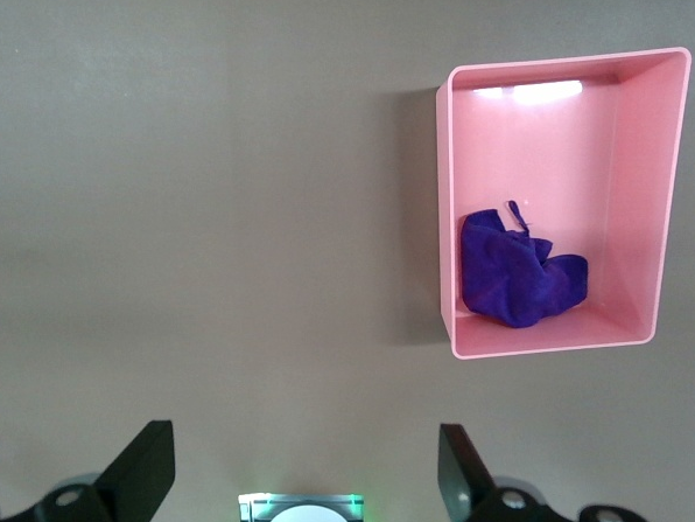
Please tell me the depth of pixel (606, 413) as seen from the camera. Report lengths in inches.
I'd estimate 26.4 inches.
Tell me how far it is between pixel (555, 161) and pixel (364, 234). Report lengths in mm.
Looks like 257 millimeters.
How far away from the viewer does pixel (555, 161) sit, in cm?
It's roughly 57.0 centimeters from the lens.
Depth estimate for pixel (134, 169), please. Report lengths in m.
That's 0.557 meters.
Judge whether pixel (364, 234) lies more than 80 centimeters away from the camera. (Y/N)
N
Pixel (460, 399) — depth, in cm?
I'd say 65.8 centimeters.
